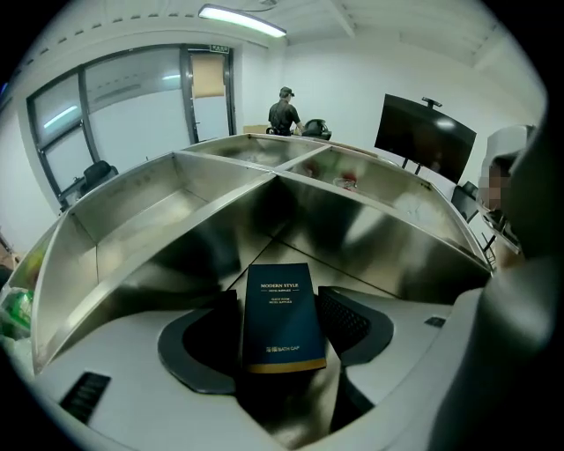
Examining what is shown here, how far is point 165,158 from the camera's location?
0.633ft

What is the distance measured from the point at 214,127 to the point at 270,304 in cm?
320.9

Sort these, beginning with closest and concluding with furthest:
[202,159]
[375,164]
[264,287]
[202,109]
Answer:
[264,287]
[202,159]
[375,164]
[202,109]

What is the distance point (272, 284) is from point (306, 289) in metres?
0.027

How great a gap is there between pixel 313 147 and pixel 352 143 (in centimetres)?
271.0

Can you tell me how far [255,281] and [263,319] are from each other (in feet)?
0.097

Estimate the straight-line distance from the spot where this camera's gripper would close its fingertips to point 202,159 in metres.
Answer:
0.189

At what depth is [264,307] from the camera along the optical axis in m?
0.091

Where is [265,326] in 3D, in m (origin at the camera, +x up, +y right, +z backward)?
(-0.073, -0.010, -0.081)

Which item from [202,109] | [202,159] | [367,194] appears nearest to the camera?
[202,159]

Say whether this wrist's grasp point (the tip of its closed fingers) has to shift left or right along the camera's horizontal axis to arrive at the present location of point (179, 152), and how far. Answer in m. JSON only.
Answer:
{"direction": "left", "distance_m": 0.185}

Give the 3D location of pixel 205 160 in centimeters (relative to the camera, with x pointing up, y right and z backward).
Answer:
(8.4, -9.9, -15.6)

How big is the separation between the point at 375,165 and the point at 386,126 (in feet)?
6.784

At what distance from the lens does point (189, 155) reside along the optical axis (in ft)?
0.563

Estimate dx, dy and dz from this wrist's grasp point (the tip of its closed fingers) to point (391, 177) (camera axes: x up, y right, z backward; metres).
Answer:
(0.145, 0.213, -0.101)

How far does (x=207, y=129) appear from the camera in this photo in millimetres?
2130

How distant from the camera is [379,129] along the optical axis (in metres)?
1.382

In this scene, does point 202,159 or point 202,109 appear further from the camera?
point 202,109

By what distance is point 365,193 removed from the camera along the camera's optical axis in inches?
10.14

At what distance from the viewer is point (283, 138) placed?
0.287m

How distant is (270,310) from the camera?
8.9 cm

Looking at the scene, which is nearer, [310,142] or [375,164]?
[375,164]

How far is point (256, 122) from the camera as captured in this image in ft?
8.653

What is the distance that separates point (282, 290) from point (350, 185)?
0.244m

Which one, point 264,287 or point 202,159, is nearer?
point 264,287

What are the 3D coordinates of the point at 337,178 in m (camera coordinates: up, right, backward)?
(0.098, 0.123, -0.268)
